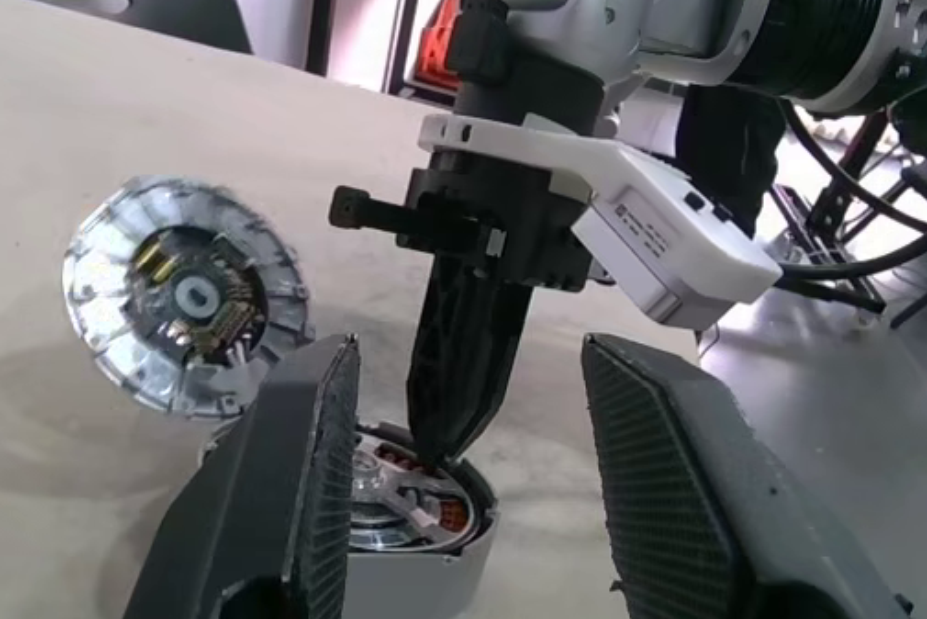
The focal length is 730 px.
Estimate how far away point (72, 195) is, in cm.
39.9
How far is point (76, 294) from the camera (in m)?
0.217
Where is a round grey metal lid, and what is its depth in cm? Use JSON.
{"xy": [186, 291], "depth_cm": 23.0}
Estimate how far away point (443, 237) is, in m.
0.223
